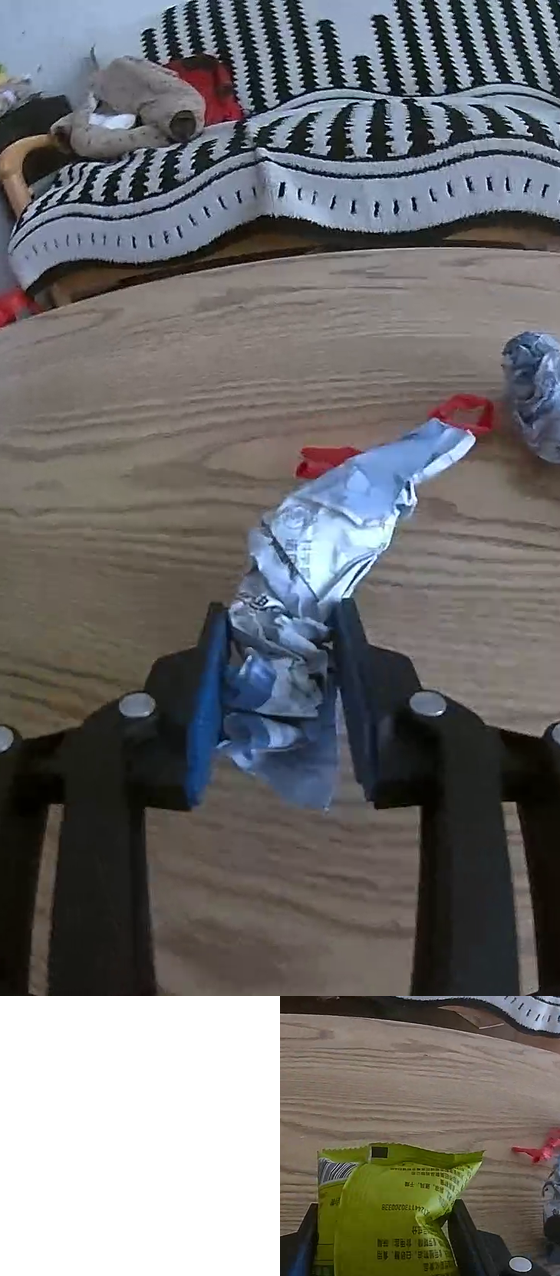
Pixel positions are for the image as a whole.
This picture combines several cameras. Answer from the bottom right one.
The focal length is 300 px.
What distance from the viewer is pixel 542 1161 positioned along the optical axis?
0.875 ft

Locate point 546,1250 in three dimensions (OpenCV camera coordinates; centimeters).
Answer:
(9.9, 8.7, 20.6)

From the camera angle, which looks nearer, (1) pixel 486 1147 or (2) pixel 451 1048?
(1) pixel 486 1147

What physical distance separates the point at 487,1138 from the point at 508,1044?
0.650ft

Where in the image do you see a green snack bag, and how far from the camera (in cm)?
[397, 1242], 8.8 cm

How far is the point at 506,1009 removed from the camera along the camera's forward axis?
0.832 metres

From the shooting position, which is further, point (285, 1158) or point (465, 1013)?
point (465, 1013)

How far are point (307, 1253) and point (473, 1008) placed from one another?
865 mm

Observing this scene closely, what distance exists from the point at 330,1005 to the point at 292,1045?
22.46 inches

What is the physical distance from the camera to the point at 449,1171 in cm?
11.4

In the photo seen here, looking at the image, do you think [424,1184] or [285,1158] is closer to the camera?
[424,1184]

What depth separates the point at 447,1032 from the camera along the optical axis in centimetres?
37.4

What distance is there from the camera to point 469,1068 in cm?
33.1

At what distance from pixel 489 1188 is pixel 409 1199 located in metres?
0.147

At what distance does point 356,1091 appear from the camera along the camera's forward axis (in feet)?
0.855

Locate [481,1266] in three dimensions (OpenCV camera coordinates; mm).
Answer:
(19, 37, 81)

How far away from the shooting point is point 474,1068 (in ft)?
1.095

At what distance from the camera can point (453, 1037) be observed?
0.370 m
